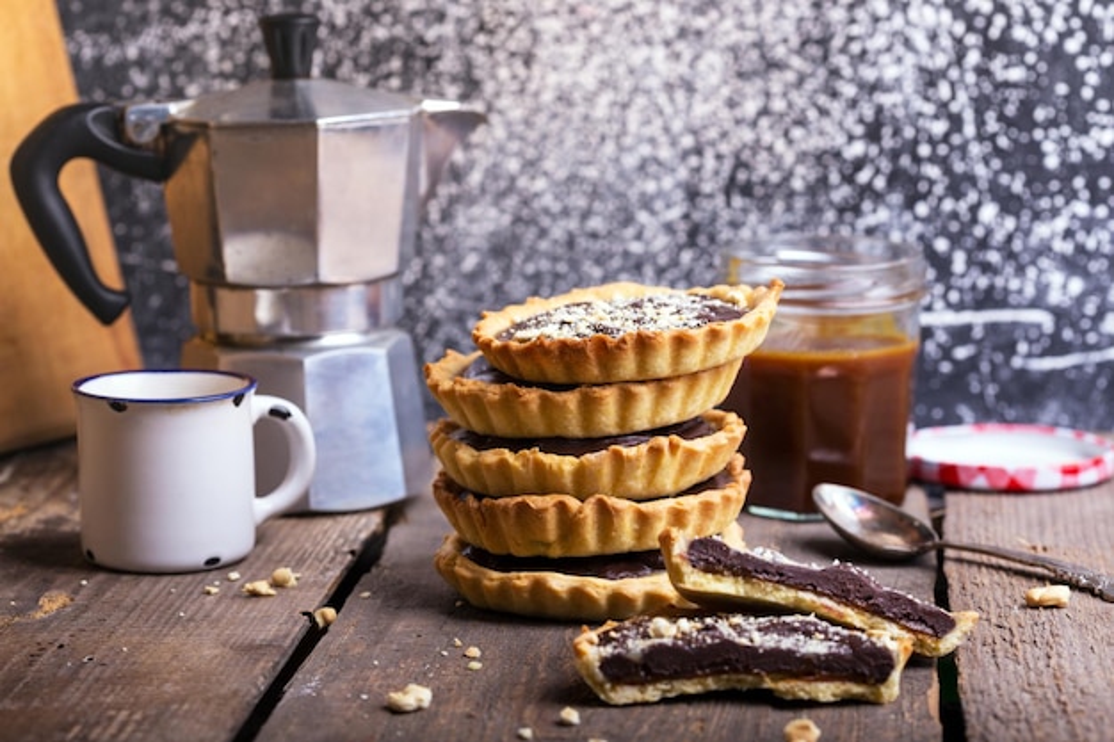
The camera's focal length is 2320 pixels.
Along whichever side is longest, how long is the broken tart piece at (741, 657) in inches? Number only. -> 3.7
Looking at the picture, what's the actual width of the stovetop espresso maker in inches? Number only. -> 6.4
How long is the fluted tart crust at (589, 518) physically in inches? Number only. -> 3.6
What is the distance between the camera and the fluted tart crust at (589, 518) in inches? Number only. -> 28.5
Determine whether the glass jar is narrower than 1 inch. -> No.
For a two-finger grasp, how wide is the white enamel mug in inches? Number only. -> 3.1
